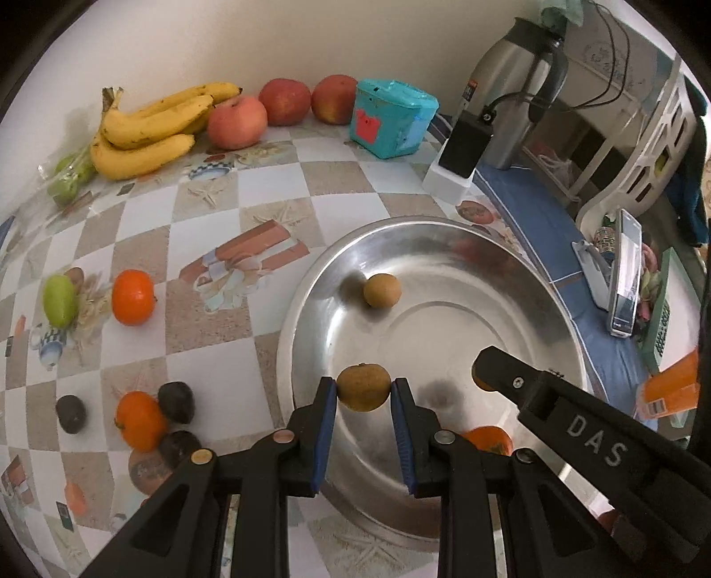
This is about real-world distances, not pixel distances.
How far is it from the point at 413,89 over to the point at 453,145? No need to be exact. 10 cm
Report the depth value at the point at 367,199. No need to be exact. 25 cm
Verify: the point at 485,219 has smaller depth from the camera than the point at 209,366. no
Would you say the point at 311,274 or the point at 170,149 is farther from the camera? the point at 170,149
